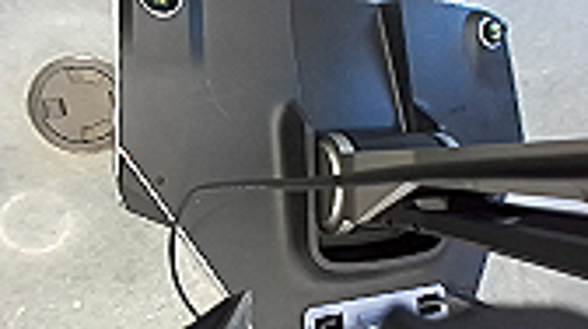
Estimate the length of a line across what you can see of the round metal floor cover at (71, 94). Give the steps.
Real size: about 18.3 cm
Opposite edges: (71, 57), (71, 148)
Size in the image = 148 - 57 = 91 px
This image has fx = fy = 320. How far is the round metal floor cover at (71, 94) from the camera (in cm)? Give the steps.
Depth = focal length * real size / size in the image = 320 * 18.3 / 91 = 64.4 cm
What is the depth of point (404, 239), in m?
0.48
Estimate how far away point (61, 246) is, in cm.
62.8
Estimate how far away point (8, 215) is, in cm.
60.5
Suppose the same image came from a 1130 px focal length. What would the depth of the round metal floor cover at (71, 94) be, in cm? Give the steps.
Depth = focal length * real size / size in the image = 1130 * 18.3 / 91 = 227.2 cm
